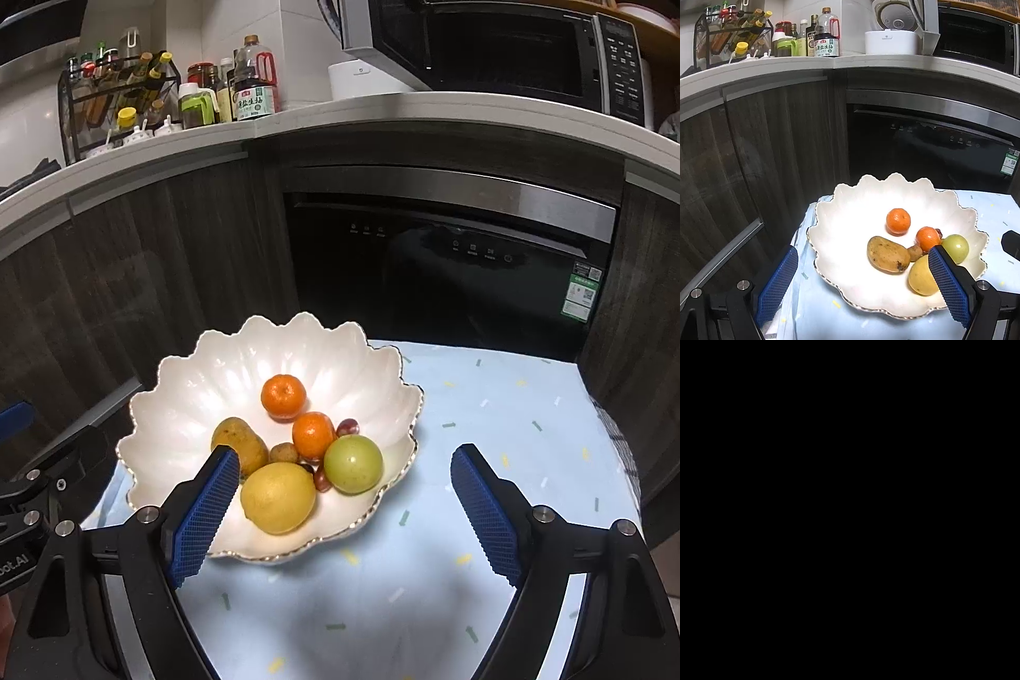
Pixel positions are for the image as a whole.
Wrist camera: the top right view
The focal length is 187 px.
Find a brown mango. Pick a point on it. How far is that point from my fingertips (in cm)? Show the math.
Where the fingertips would meet: at (862, 246), depth ≈ 13.1 cm
Brown mango: at (888, 255), depth ≈ 25.9 cm
Ahead = object depth - fingertip depth = 25.9 - 13.1 = 12.8 cm
Right of the fingertips ≈ 3.8 cm
Down from the fingertips ≈ 4.8 cm
Distance = √(ahead² + right² + down²) = √(12.8² + 3.8² + 4.8²) = 14.2 cm
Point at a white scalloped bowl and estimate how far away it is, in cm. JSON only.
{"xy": [835, 233], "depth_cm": 30.8}
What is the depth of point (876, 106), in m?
0.54
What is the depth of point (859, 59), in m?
0.44
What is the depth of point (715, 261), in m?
0.33
